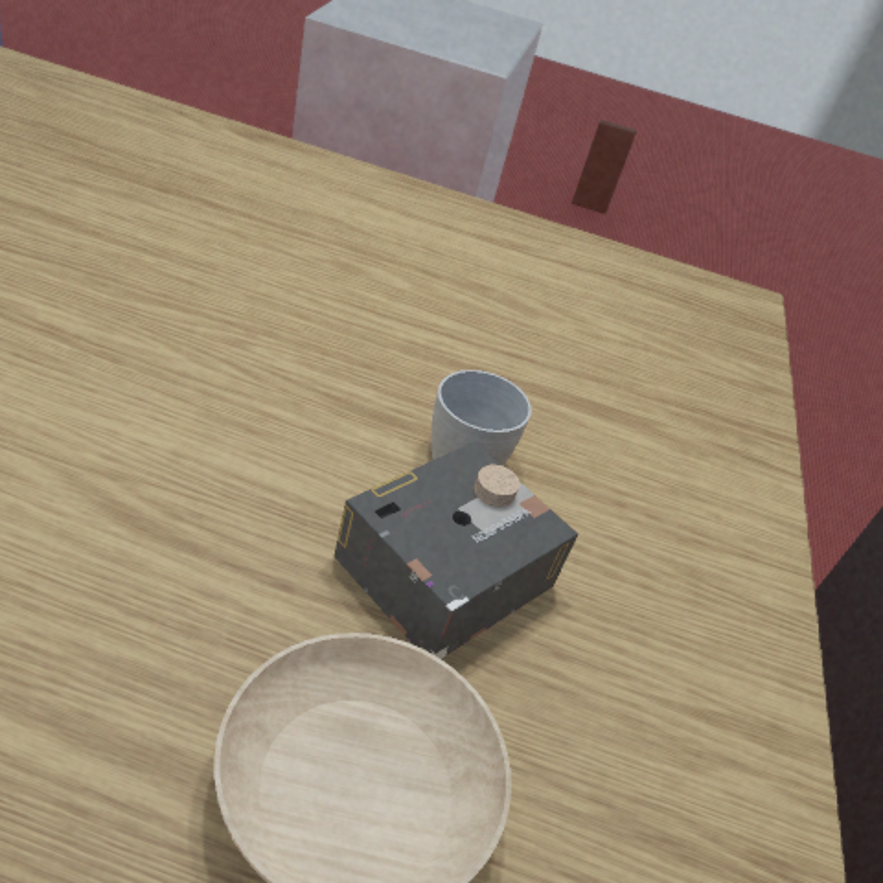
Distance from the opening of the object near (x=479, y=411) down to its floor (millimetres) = 57
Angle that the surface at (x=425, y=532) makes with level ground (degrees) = 0
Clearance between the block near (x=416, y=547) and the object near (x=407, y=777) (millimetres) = 17
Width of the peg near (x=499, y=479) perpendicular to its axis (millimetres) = 28
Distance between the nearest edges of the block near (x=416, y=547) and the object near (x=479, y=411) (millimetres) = 7
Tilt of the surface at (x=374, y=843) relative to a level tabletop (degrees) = 0
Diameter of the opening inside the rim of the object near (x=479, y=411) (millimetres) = 66
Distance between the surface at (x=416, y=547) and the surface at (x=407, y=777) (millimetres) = 129
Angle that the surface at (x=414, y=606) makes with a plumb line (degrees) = 0
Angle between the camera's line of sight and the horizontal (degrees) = 40
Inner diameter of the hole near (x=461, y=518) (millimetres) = 13
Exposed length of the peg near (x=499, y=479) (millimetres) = 11
